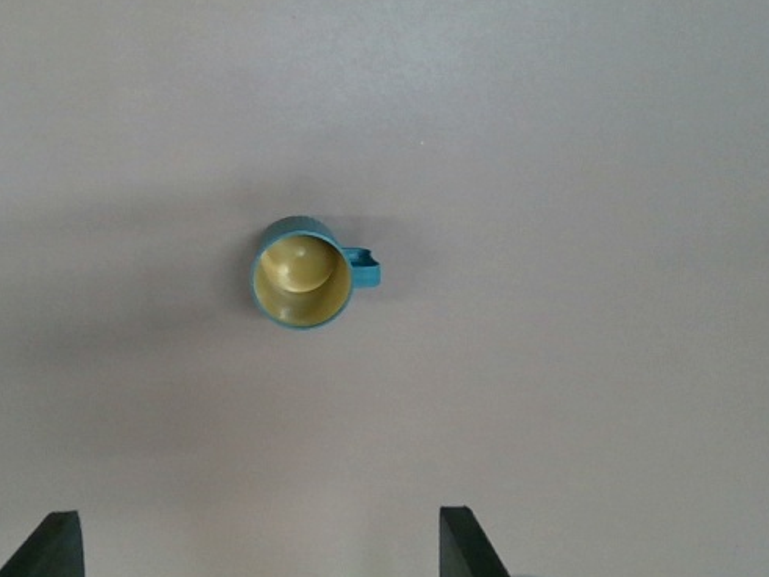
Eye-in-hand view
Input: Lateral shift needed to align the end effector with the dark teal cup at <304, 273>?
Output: right: 1.8cm
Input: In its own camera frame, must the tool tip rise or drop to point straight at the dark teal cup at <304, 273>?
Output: up
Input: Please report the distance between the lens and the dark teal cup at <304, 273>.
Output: approx. 57.4cm
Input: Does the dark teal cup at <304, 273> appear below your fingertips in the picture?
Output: no
